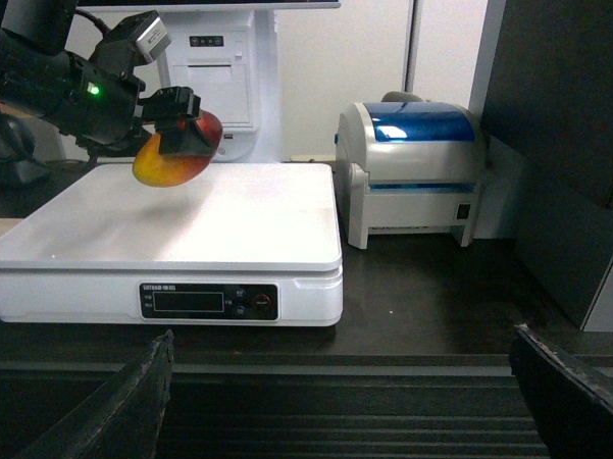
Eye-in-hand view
| end effector tip to the scale distance (mm) | 384 |
| tool tip to the mango (mm) | 331 |
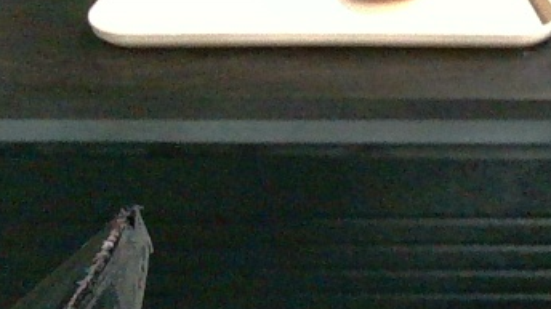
| end effector tip to the checkout distance (mm) | 268 |
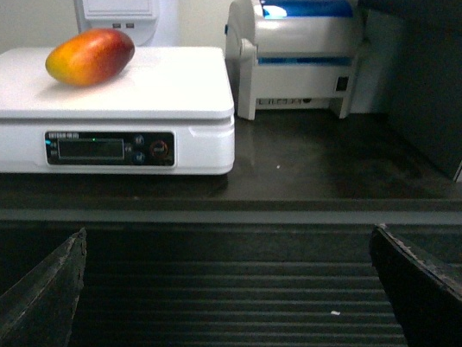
| end effector tip to the white label printer distance (mm) | 449 |
